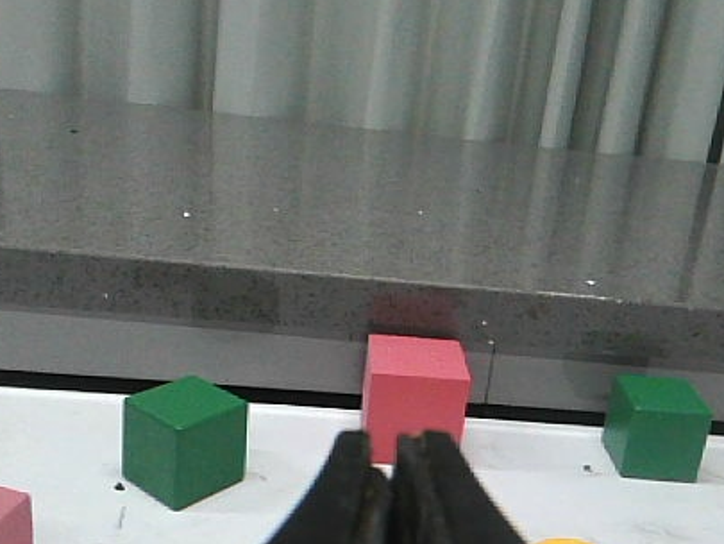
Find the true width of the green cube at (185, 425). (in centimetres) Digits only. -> 6.4
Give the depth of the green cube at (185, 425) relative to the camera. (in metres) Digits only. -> 0.447
